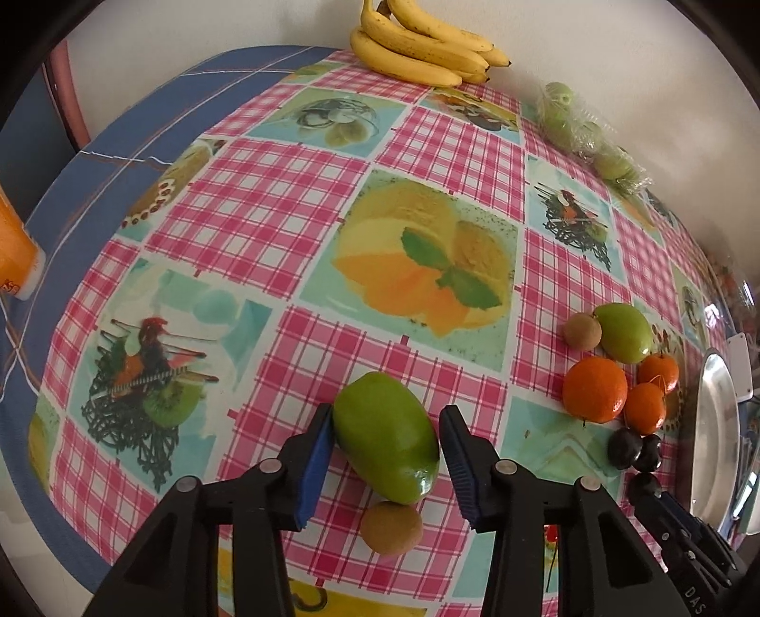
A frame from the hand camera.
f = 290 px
> If you set the green mango at (x=386, y=438) next to the small brown fruit at (x=582, y=331) on a table, which would be smaller?
The small brown fruit
> Is the small brown fruit at (x=582, y=331) positioned nearer to the camera than the green mango at (x=386, y=438), or farther away from it? Answer with closer or farther.
Farther
> If the robot picked up the small brown fruit at (x=582, y=331), which horizontal direction would it need to carry it to reach the green mango at (x=386, y=438)?
Left
